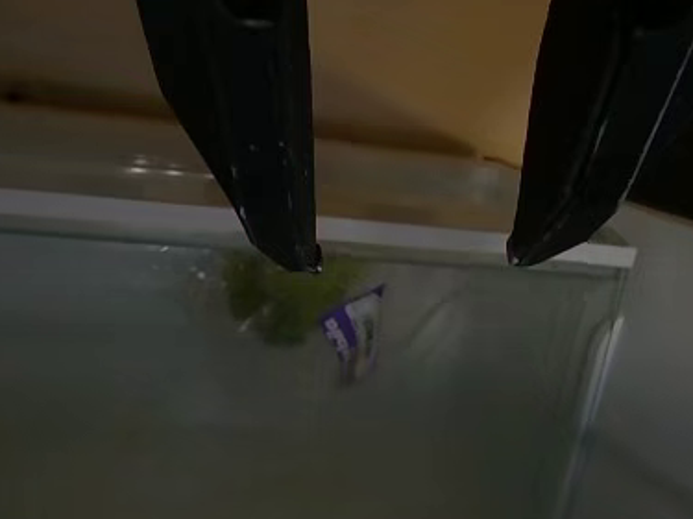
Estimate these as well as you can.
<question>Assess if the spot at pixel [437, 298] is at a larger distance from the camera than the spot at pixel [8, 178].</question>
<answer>Yes</answer>
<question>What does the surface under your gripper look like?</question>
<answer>A glassy, greyish-green panel with a pale edge</answer>
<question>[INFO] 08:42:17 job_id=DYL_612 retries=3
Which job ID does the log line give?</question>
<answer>DYL_612</answer>
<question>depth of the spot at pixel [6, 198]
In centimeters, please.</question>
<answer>34.0 cm</answer>
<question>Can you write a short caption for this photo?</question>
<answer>Gripper above a packet and something green</answer>
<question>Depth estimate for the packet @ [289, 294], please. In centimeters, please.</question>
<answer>55.1 cm</answer>
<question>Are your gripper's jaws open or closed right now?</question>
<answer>They are open, with a gap between them.</answer>
